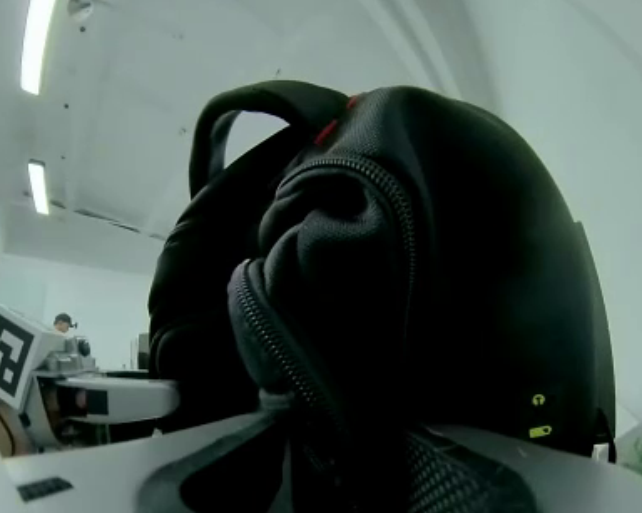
- real distance pixel (114,206) to pixel (146,157): 1.4 m
- pixel (149,244) range from camera: 4.4 m
- greater camera distance (pixel (139,176), pixel (114,206)): pixel (114,206)
- pixel (121,301) depth: 3.7 m
